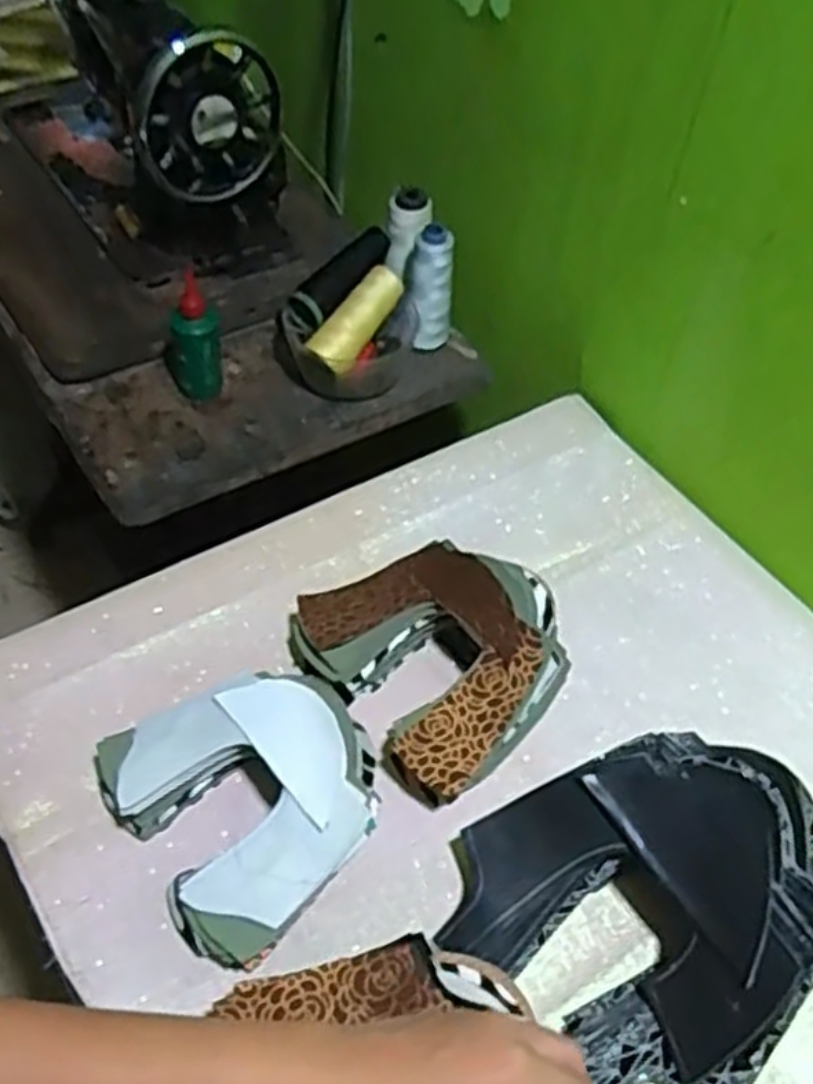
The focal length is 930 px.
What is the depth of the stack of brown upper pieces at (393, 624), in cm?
66.0
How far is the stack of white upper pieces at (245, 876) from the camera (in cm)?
59.5
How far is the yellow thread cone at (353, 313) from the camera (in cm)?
84.5
